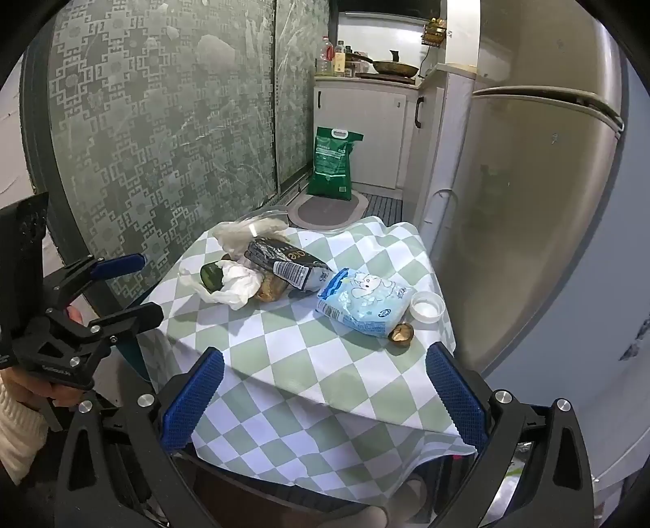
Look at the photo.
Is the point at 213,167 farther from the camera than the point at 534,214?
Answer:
Yes
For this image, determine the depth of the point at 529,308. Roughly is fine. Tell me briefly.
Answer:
Close to 17cm.
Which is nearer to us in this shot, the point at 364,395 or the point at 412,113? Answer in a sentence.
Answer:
The closer one is the point at 364,395.
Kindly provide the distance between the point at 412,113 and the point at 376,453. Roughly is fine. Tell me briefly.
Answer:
146cm
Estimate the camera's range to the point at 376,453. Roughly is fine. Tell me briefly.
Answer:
15cm or so.
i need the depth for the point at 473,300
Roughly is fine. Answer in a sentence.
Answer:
I'd estimate 31cm.
